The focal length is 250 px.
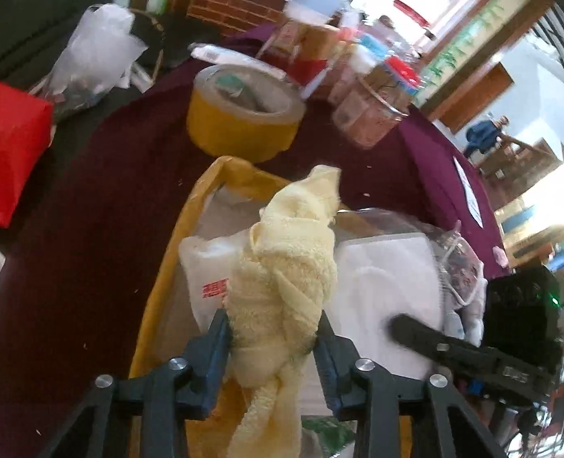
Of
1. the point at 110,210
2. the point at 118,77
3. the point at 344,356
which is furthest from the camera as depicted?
the point at 118,77

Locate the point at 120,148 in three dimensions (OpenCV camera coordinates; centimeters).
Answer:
(-13.3, -7.0, 17.2)

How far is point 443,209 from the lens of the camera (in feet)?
1.289

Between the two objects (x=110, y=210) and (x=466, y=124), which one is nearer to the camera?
(x=110, y=210)

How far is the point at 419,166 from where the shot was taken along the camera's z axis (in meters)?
0.417

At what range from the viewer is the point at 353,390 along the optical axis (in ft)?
0.204

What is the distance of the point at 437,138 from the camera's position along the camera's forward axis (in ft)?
1.947

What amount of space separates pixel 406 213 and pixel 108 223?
1.088 feet

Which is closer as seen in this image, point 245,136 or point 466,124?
point 245,136

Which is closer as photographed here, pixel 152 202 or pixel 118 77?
pixel 152 202

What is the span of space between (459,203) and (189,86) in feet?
1.828

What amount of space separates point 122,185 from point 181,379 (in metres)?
0.156

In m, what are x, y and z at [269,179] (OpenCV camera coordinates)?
(-0.008, -0.034, 0.169)

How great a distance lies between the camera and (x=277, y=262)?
9.7 cm

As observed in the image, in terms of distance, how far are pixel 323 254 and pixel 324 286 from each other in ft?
0.042

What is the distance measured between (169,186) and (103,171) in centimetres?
5.8

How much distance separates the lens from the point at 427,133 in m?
0.568

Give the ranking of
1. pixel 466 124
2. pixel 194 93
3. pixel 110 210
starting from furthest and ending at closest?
pixel 466 124 > pixel 194 93 > pixel 110 210

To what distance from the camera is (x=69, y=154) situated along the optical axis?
17.62 inches

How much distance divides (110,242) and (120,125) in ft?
0.381

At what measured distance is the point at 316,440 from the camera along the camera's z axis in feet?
0.375

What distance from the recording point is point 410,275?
5.92 inches

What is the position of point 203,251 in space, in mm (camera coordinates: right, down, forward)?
(-38, 11, 120)
